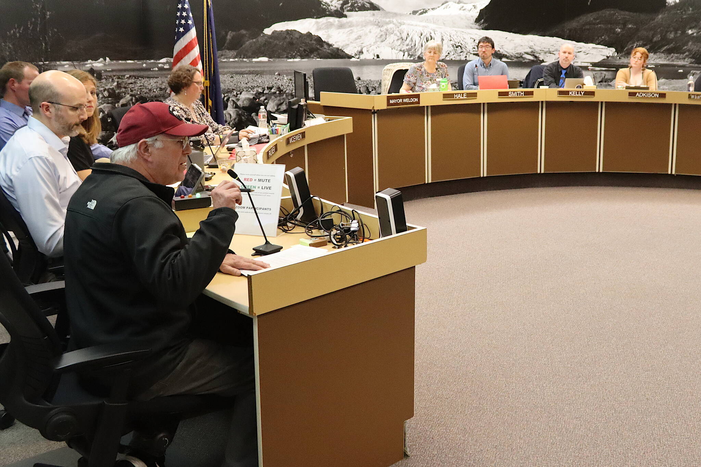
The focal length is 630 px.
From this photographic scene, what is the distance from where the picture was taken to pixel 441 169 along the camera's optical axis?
6422 millimetres

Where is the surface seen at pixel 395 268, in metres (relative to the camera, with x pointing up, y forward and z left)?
(-0.11, 2.00, -0.14)

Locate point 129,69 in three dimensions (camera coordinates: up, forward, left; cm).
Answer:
(171, 654, 230)

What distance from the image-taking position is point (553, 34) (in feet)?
33.3

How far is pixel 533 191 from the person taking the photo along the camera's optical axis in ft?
22.0

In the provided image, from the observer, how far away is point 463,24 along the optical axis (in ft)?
31.3

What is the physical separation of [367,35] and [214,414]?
23.5 feet

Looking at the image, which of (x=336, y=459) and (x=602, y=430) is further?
(x=602, y=430)

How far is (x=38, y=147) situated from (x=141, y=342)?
1268 mm

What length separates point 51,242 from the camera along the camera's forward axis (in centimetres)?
246

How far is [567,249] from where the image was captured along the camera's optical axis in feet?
15.2

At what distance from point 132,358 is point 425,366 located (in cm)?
163

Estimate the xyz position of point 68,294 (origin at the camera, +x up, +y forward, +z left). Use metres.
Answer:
(-0.17, 1.74, 0.78)

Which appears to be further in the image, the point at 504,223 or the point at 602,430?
the point at 504,223

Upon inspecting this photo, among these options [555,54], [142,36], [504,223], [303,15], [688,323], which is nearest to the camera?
[688,323]

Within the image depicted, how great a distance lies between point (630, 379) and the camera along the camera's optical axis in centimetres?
278

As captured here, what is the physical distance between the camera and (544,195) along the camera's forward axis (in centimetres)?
650

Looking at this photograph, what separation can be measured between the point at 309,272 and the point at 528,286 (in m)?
2.48

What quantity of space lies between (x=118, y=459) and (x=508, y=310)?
234 centimetres

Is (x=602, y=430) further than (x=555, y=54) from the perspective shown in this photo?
No

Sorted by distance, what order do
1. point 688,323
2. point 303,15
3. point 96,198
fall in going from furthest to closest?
point 303,15 → point 688,323 → point 96,198

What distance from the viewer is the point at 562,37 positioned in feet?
33.4

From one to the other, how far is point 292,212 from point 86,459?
1.26 meters
